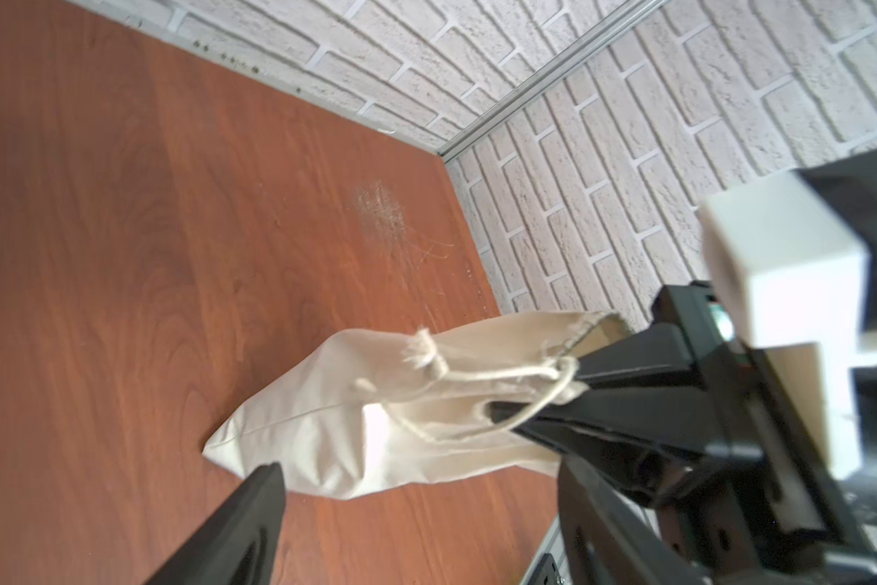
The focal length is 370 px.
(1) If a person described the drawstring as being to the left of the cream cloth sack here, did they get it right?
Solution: no
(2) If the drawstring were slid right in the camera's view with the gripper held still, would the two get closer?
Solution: no
